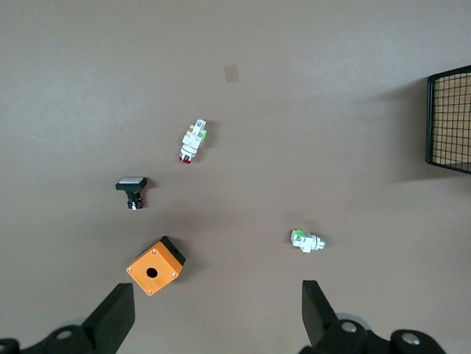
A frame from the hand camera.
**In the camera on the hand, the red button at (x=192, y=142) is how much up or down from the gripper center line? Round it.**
up by 10 cm

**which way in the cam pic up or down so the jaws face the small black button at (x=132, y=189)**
up

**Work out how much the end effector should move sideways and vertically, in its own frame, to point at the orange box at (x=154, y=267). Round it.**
left by 15 cm, down by 13 cm

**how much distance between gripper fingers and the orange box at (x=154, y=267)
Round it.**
approximately 41 cm

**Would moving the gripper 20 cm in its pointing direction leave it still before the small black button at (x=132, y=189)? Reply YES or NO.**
YES

